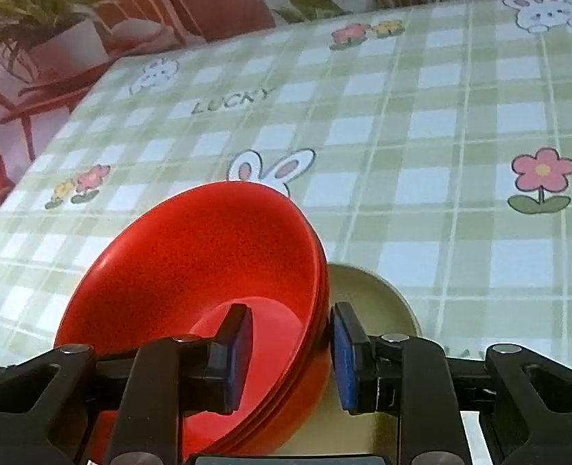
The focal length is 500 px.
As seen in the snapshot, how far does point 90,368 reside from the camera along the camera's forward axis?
0.085m

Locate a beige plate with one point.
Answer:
(374, 299)

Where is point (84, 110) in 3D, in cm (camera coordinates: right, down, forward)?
(-28.2, -16.6, 66.4)

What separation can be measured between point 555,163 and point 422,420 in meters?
0.288

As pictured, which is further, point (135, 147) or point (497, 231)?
point (135, 147)

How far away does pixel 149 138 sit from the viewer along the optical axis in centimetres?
52.4

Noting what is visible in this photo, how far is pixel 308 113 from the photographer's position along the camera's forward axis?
1.449 ft

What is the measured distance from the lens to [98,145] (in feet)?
1.848

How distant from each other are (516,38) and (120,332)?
0.406 m

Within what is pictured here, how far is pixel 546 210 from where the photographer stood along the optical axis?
28.2 centimetres

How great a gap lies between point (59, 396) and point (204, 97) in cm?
50.3

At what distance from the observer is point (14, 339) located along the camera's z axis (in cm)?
39.9

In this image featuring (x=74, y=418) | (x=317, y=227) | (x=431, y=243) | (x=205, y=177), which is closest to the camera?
(x=74, y=418)

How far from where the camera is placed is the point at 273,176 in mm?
402

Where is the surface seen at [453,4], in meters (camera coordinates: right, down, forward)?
(0.180, -0.242, 0.493)

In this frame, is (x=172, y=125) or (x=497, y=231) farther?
(x=172, y=125)

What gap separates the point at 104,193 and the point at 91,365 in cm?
43.1

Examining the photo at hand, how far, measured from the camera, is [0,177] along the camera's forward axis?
1005 millimetres
